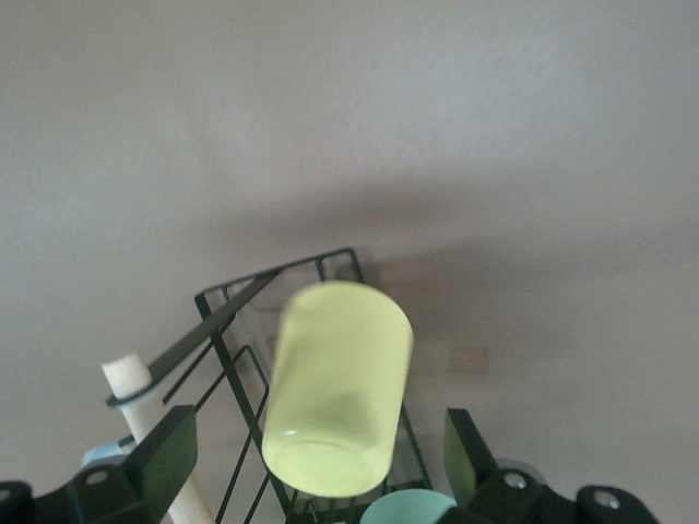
Q1. Am I supposed to move up or down in my camera frame to point at the yellow cup @ (345, 335)?
A1. up

Q2. Does the direction the gripper faces take it within 5cm of the light blue cup @ (406, 507)? Yes or no?
A2. no

Q3. How far does the TCP still need to travel forward to reach the level of the yellow cup @ (345, 335) in centimetres? Just the number.
A3. 4.2

